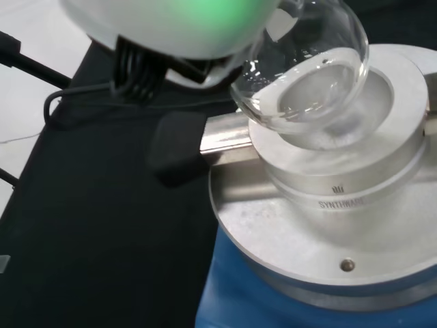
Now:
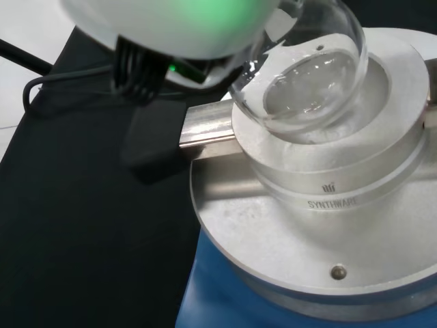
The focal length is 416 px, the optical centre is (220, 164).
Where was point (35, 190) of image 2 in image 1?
[57, 197]
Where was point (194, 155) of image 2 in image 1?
[214, 161]
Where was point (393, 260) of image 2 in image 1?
[397, 253]
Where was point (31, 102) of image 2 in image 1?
[51, 114]
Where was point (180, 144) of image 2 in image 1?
[201, 151]
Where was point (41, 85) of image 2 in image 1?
[60, 98]
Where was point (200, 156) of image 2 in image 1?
[219, 162]
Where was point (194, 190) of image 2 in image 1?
[213, 193]
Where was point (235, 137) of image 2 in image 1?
[252, 144]
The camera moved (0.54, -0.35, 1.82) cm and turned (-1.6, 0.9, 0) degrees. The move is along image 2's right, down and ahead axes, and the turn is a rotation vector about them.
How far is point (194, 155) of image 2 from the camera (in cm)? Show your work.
In image 1: (214, 161)
Lens distortion: small
With the camera's turn undone = (214, 161) rotated by (1.6, -0.9, 0) degrees = (207, 149)
Parallax in x = 207 − 194 = 13 px
Pixels from centre = 207 − 220 = -13 px
Depth = (focal length × move right − pixels from centre × move ahead) / parallax = (416 × 0.54 − (-13) × 1.82) / 13 = (224.64 − (-23.66)) / 13 = 248.3 / 13 = 19.1 cm
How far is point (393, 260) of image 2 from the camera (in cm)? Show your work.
In image 1: (397, 253)
Lens distortion: small
With the camera's turn undone = (397, 253) rotated by (1.6, -0.9, 0) degrees = (388, 240)
Parallax in y = 240 − 260 = -20 px
Pixels from centre = 240 − 164 = 76 px
Depth = (focal length × move down − pixels from centre × move ahead) / parallax = (416 × (-0.35) − 76 × 1.82) / (-20) = (-145.6 − 138.32) / (-20) = -283.92 / (-20) = 14.2 cm
